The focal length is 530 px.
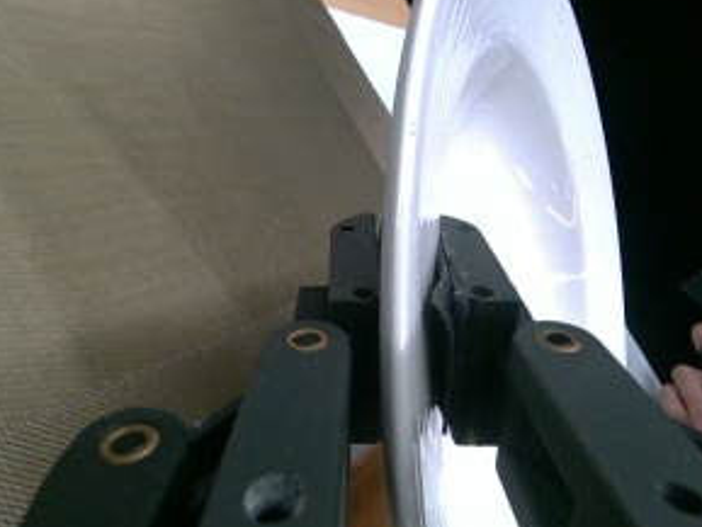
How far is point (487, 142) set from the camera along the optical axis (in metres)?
0.196

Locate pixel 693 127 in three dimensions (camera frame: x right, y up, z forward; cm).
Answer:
(68.7, 27.3, 104.8)

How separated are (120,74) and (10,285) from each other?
0.115 meters

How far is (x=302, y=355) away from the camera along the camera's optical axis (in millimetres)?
72

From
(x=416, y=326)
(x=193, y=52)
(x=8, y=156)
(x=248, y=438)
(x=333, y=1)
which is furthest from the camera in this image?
(x=333, y=1)

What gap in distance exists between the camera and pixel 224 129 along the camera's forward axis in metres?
0.265

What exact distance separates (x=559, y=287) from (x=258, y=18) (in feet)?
0.835

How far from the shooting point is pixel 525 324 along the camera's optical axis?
0.078 m

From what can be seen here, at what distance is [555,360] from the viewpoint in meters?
0.070

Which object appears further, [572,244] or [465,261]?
[572,244]

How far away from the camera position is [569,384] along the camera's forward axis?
0.065 m

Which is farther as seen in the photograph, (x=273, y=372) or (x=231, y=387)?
(x=231, y=387)

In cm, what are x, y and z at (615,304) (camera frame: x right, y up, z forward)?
(10.8, -1.7, 21.6)

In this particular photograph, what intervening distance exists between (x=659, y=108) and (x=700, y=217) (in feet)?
0.791

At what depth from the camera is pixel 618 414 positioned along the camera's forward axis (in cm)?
6.0

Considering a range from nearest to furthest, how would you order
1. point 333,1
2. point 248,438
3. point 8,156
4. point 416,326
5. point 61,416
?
point 248,438
point 416,326
point 61,416
point 8,156
point 333,1

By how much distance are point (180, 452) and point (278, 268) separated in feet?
0.629

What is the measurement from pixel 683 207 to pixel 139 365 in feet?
3.950

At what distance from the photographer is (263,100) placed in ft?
0.981

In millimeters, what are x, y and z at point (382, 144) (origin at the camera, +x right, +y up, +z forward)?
(23, 85, 375)

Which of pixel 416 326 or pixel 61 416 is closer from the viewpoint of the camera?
pixel 416 326

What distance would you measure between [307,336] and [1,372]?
4.83 inches

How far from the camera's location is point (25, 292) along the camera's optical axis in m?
0.166
